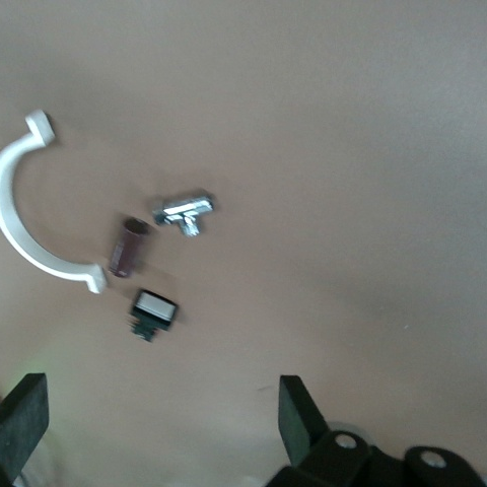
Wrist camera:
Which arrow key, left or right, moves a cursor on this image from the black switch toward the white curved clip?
left
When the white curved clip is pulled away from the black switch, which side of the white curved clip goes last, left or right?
right
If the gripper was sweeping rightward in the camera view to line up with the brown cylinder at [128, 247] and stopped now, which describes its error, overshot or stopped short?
overshot
